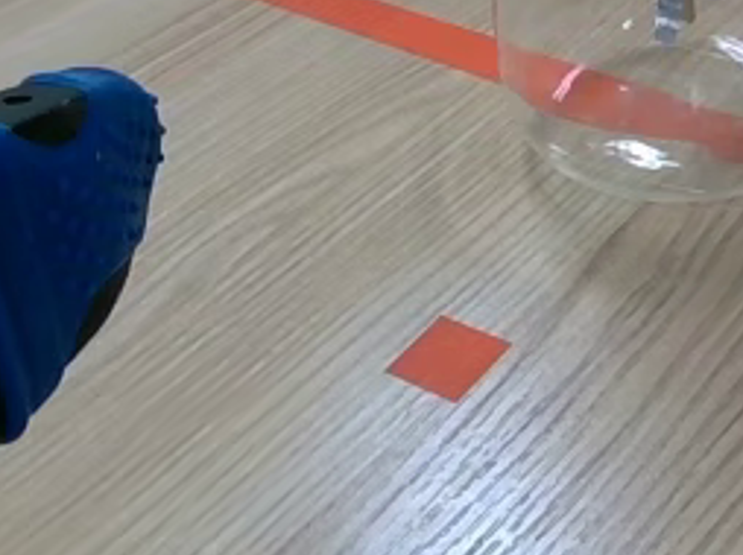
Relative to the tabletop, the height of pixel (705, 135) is 3.0 centimetres.
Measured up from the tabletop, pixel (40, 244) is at 12.3 centimetres.
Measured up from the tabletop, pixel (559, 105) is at 3.3 centimetres.
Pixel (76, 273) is 11.7 centimetres above the tabletop.
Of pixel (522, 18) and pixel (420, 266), pixel (522, 18) is higher.
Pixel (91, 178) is 12.3 centimetres above the tabletop.
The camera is 17.9 centimetres above the tabletop.
